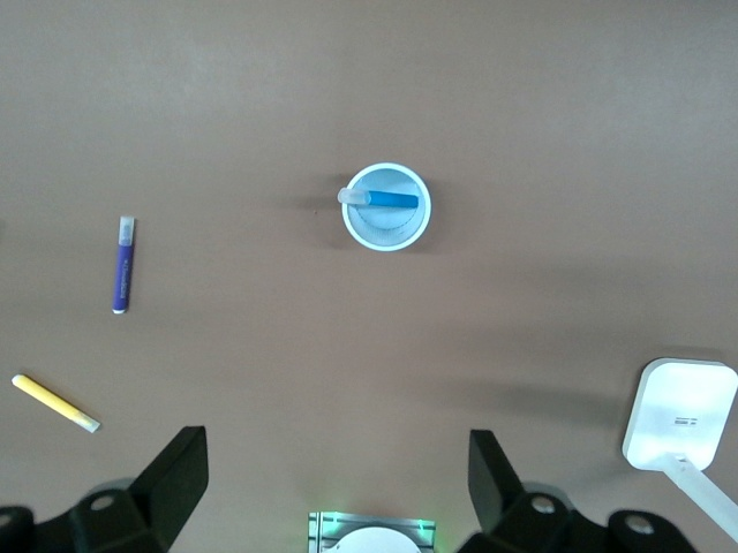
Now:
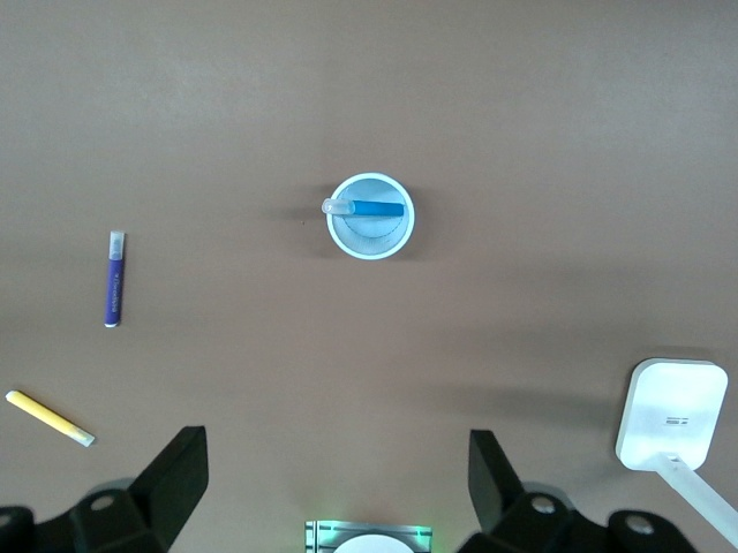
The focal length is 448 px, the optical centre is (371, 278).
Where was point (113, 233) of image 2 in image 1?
[123, 218]
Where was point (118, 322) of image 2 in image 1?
[126, 308]
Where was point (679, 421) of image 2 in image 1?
[688, 421]
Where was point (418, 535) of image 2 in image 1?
[420, 528]
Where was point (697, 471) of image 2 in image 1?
[704, 472]
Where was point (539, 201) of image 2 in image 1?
[555, 196]
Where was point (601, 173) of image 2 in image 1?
[618, 169]
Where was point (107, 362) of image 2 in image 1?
[114, 348]
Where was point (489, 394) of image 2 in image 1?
[498, 390]
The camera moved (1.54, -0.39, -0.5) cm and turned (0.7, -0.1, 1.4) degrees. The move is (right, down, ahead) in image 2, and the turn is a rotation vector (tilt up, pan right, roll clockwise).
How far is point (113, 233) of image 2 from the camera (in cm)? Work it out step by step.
Same point in image 1: (123, 218)
Lens distortion: small
With the camera's turn undone = (123, 218) rotated by (-0.7, 0.1, -1.4) degrees = (123, 230)
Parallax in x = 123 - 113 = 10 px
Pixels from centre = 123 - 371 = -248 px
Depth = (focal length · move right - pixels from centre · move ahead) / parallax = (448 · 1.54 - (-248) · (-0.5)) / 10 = (689.92 - 124) / 10 = 565.92 / 10 = 56.6 cm
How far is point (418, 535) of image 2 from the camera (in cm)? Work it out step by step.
Same point in image 1: (420, 528)
Lens distortion: small
With the camera's turn undone = (420, 528) rotated by (-0.7, 0.1, -1.4) degrees = (427, 534)
Parallax in x = 427 - 418 = 9 px, too small to triangulate
Depth by eye ≈ 68.5 cm
